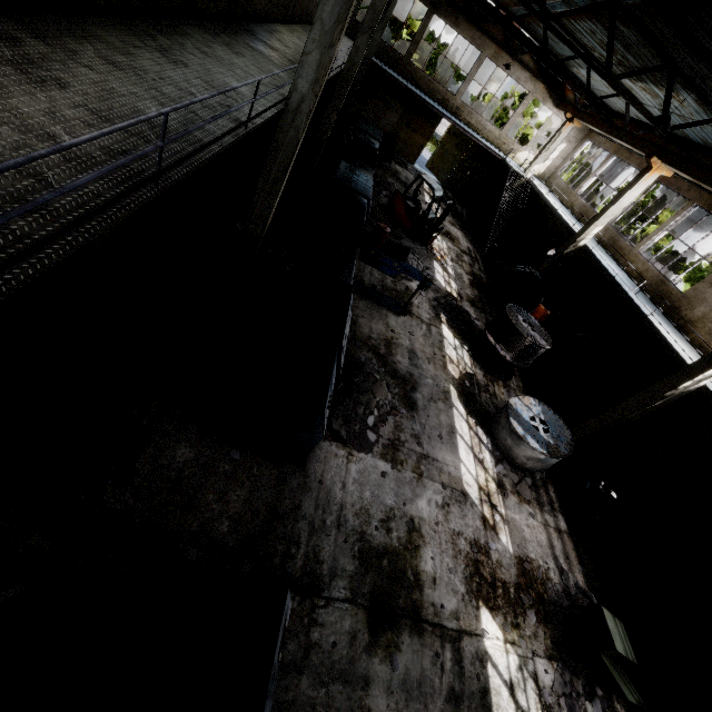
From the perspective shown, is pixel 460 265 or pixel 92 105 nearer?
pixel 92 105

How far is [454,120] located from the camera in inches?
904

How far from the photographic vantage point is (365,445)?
7.89m

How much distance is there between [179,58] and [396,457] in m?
8.33

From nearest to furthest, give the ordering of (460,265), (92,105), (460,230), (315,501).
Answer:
(92,105) → (315,501) → (460,265) → (460,230)

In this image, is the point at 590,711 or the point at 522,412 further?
the point at 522,412

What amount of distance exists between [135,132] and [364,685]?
7.59 metres

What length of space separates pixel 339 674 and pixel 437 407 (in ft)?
20.9

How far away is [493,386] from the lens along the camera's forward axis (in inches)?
486

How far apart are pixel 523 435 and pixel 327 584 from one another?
6.51m

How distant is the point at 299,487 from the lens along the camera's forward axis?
6.52m

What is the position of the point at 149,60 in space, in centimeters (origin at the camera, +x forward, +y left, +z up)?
(500, 290, 415)

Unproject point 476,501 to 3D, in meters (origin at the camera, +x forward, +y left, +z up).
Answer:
(8.52, -2.89, -3.48)

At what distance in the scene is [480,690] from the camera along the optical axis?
588 centimetres

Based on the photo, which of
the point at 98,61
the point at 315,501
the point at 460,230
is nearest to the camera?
the point at 98,61

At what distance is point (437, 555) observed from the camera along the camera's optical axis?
7066 mm

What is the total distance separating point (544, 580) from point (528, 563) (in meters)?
0.46

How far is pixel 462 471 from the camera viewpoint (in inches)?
351

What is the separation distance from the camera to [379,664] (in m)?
5.39

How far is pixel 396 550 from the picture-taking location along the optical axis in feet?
22.0

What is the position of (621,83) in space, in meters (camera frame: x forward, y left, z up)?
(17.19, -12.81, 13.13)

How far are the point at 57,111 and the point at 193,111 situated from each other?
1805 millimetres

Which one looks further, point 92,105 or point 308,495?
point 308,495
